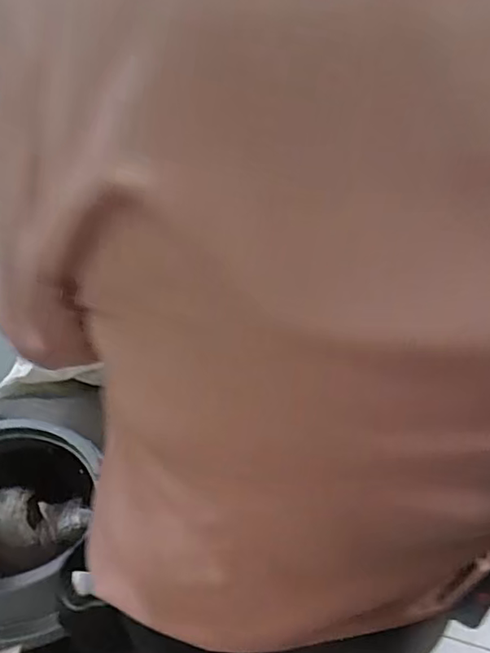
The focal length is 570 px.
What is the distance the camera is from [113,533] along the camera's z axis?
14.92 inches

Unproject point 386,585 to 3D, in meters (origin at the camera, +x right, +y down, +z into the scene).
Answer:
(0.096, 0.175, 0.353)

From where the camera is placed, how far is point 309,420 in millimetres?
249

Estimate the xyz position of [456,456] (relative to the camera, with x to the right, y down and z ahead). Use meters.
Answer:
(0.101, 0.064, 0.266)

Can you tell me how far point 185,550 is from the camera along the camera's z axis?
1.089 feet

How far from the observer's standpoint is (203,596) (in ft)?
1.145

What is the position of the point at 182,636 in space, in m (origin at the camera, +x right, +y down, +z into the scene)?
(-0.047, 0.232, 0.384)

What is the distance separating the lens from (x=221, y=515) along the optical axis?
29.9cm

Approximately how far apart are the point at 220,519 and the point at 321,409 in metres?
0.103

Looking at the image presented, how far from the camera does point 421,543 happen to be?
12.77 inches

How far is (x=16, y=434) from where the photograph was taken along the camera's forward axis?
94.3cm

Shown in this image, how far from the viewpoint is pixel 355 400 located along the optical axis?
0.242 metres

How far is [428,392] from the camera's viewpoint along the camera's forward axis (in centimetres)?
24.2
